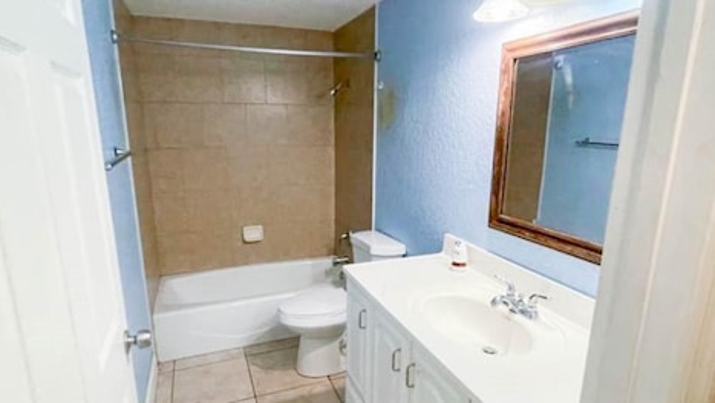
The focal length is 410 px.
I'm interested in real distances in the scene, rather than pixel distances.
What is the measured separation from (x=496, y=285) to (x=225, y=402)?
1.53 metres

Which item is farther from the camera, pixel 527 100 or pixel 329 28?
pixel 329 28

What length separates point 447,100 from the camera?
1923 millimetres

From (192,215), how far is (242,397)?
1412 millimetres

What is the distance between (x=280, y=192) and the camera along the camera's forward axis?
325 cm

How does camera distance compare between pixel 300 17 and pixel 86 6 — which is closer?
pixel 86 6

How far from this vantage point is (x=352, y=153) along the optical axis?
296 centimetres

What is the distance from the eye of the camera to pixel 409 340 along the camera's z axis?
1337 millimetres

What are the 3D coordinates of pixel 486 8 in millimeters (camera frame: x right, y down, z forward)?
(419, -628, 1401)

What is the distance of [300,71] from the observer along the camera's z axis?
123 inches

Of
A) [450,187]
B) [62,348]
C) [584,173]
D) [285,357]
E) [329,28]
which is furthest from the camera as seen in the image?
[329,28]

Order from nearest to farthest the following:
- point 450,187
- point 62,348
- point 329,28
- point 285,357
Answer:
point 62,348 → point 450,187 → point 285,357 → point 329,28

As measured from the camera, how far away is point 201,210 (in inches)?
120

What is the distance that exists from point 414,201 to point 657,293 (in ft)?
5.84

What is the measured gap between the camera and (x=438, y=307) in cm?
157

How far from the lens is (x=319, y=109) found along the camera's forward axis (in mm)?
3230

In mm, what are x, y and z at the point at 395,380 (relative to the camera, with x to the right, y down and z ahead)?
(138, 653, 1481)

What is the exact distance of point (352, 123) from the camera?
9.64 ft

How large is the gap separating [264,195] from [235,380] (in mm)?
1389

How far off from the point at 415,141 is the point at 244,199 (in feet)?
5.09

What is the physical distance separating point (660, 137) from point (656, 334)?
22 centimetres

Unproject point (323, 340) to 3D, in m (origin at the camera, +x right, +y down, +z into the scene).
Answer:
(-0.20, 0.81, 2.36)

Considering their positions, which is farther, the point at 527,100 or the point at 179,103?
the point at 179,103
